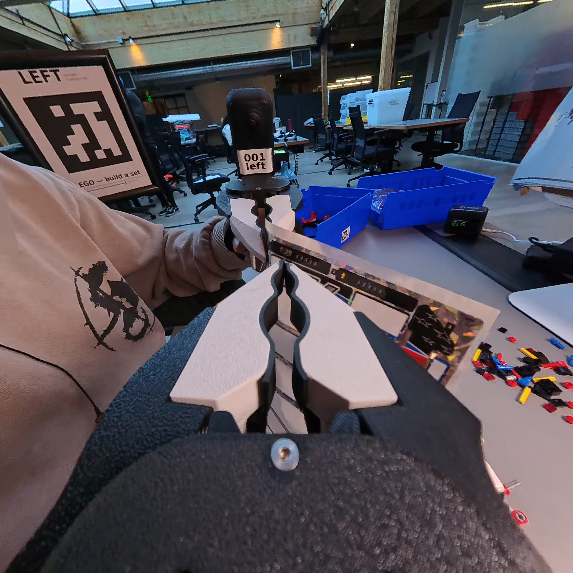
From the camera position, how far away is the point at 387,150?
3.238 metres

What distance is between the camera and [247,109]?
23.0 cm

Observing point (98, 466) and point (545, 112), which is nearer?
point (98, 466)

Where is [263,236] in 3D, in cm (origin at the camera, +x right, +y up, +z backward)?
(-1.8, 3.9, -18.9)

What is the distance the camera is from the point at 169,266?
42.8 cm

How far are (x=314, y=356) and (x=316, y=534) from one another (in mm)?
41

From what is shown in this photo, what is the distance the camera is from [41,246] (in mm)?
255

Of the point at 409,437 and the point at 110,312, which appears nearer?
the point at 409,437

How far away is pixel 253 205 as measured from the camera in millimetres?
232

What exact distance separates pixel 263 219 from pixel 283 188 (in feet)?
0.129

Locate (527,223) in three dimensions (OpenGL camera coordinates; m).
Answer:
(2.070, 0.545, -2.065)

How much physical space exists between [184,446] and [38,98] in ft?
2.707

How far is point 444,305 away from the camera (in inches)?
5.03

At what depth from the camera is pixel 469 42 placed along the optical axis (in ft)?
13.818

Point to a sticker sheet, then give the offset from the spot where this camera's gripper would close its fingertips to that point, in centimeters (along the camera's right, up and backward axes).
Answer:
(387, 307), offset (6.1, -2.7, 0.9)

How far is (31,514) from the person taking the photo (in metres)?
0.180

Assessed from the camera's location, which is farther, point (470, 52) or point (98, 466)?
point (470, 52)

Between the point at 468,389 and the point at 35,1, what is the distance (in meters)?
6.653
